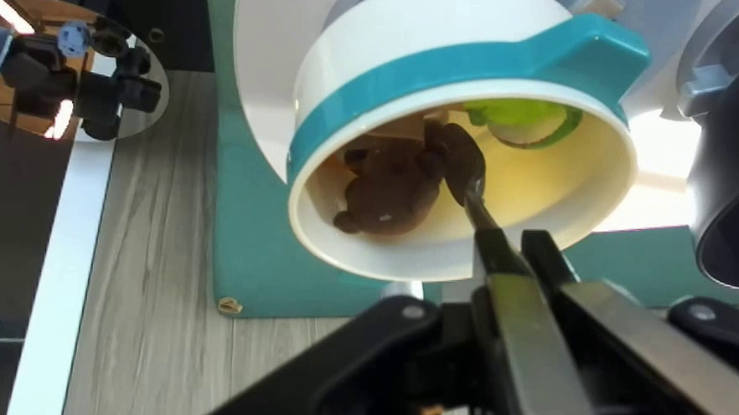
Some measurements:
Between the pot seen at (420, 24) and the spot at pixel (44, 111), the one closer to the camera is the pot seen at (420, 24).
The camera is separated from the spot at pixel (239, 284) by 131 cm.
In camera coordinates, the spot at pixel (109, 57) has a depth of 130 cm.
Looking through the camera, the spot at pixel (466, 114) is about 23 cm away.
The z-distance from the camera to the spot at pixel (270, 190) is 132 cm.
